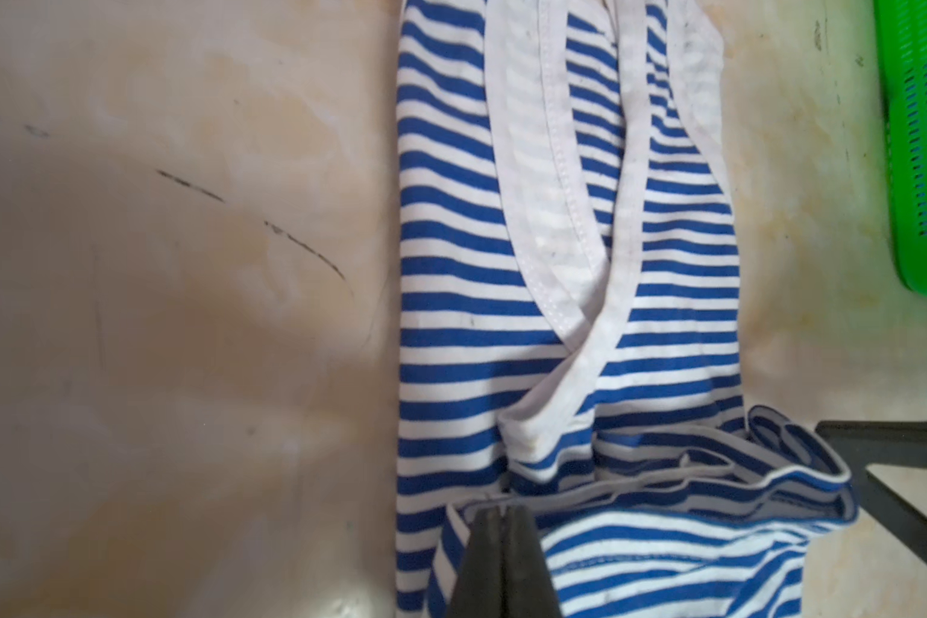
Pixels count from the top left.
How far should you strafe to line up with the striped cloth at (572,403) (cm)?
Right 2.4 centimeters.

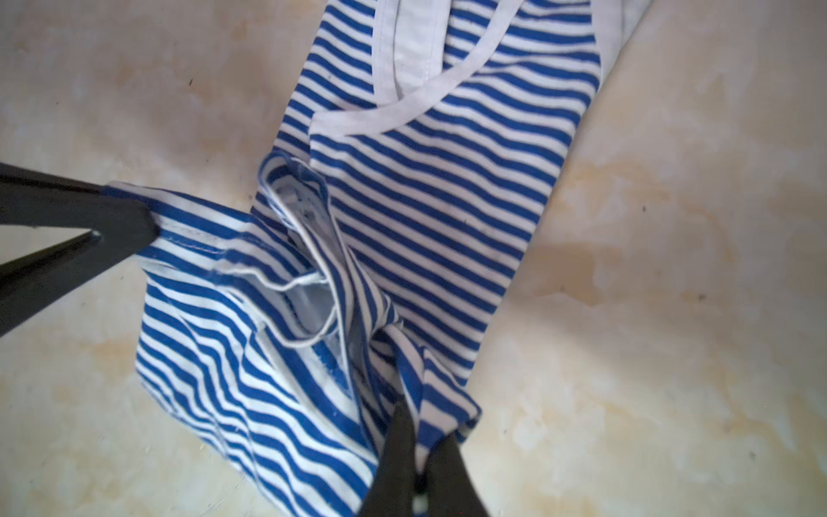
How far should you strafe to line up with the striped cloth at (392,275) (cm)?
Left 1.2 centimeters.

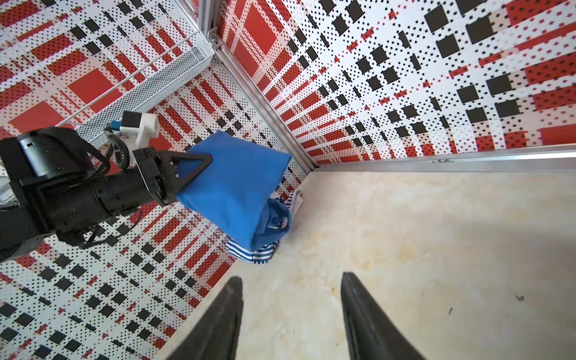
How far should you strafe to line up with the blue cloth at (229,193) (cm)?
Left 9.8 centimeters.

